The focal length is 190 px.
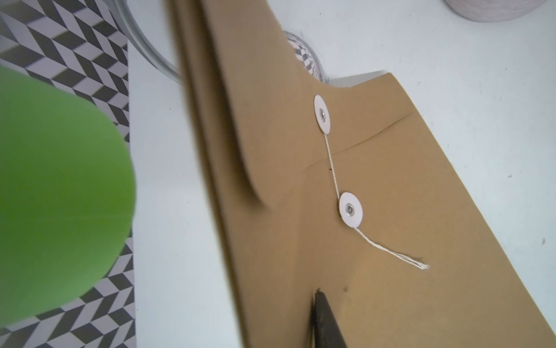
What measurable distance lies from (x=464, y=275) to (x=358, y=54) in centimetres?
24.3

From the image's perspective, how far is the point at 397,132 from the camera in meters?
0.202

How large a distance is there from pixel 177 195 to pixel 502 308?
395mm

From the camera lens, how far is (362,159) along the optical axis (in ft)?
0.595

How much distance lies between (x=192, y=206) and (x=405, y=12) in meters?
0.345

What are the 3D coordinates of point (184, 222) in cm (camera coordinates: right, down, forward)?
(-15.5, 5.2, 28.0)

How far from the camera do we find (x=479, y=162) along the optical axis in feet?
0.634

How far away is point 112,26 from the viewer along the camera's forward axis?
29.1 centimetres

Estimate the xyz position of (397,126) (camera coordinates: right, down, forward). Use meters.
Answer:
(0.110, -0.058, 0.204)

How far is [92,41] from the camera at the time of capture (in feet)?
0.890

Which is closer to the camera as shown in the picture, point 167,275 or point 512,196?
point 512,196

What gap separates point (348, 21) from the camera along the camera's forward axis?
0.232m

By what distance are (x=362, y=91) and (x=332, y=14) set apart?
0.115 m

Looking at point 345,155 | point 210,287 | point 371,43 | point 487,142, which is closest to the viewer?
point 345,155

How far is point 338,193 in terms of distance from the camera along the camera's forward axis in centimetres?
15.2

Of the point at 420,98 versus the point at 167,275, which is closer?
the point at 420,98

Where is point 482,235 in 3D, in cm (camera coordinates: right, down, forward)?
(18.7, 4.6, 19.1)

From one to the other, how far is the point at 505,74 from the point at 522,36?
38mm

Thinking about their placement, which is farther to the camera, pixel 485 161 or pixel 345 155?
pixel 485 161

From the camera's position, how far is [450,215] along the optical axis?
0.633ft

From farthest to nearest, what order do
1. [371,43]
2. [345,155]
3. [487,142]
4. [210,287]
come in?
[210,287] > [371,43] > [487,142] > [345,155]

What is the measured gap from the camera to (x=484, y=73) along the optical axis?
7.67 inches

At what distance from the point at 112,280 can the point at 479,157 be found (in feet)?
1.525
